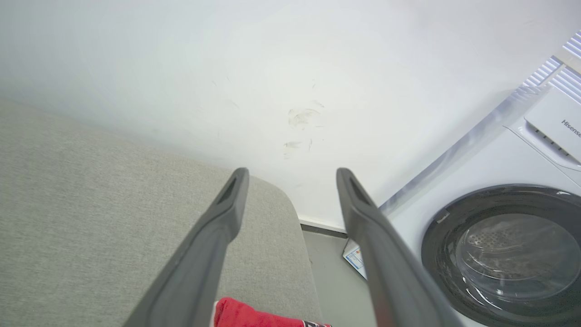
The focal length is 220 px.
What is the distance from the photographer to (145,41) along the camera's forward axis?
43.9 centimetres

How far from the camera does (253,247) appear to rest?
0.35 m

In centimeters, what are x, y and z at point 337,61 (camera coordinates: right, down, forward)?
(11.7, -24.2, 53.7)

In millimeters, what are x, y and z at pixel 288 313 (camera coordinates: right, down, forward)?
(-1, 218, 310)

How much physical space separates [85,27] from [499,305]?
136.7 centimetres

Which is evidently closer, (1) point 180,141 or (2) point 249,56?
(2) point 249,56

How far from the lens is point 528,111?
1.901 feet

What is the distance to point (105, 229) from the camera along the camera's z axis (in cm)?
25.6

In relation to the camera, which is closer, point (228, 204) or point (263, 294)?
point (228, 204)

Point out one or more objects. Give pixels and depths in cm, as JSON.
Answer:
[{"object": "wall", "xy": [272, 68], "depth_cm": 51.9}, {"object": "garment", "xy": [254, 315], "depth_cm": 25.3}, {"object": "front-loading washing machine", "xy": [499, 255], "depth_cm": 67.7}]

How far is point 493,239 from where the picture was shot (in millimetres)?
682

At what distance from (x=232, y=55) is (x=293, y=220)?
387 millimetres

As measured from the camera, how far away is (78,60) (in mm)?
434

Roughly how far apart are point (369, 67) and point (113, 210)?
1.963 ft

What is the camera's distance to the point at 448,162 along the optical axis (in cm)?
78.3

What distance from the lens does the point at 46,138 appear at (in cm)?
30.2

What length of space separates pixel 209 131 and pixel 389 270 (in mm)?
589

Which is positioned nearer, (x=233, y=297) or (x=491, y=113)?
(x=233, y=297)
